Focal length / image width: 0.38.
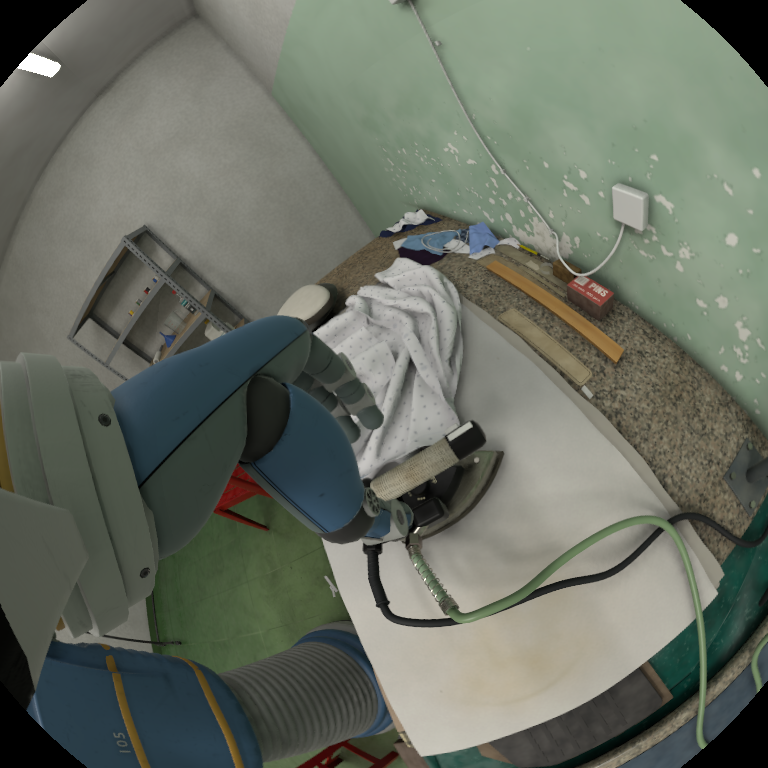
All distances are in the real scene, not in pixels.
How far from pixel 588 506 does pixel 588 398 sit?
0.175m

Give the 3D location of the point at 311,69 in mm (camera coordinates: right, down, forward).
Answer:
(-272, -1179, 610)

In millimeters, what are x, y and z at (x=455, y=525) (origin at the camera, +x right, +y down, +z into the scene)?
(103, 203, 378)

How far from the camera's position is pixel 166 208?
1.354 m

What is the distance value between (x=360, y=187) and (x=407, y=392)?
1479mm

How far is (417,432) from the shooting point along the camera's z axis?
47.3cm

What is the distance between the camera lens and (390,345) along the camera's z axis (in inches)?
24.87

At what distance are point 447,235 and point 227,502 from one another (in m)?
1.463

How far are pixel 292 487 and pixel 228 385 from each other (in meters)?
0.051

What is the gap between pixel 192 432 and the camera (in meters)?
0.072

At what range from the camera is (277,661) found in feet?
1.958

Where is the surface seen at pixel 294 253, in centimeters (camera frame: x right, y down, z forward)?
(-68.1, -99.3, 200.2)

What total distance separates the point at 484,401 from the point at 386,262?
2.004 ft

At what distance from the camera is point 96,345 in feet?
5.323

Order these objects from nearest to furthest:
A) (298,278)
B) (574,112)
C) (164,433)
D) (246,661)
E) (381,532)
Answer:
(164,433) < (381,532) < (574,112) < (246,661) < (298,278)

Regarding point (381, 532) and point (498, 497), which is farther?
point (498, 497)

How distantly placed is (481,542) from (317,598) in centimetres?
127.1

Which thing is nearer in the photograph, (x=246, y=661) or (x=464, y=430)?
(x=464, y=430)

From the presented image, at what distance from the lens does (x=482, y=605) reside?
296mm

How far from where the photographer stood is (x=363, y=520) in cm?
14.1

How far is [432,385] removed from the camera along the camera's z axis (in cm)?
50.4

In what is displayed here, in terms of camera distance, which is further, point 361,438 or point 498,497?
point 361,438

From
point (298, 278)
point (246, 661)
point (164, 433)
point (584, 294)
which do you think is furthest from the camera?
point (298, 278)
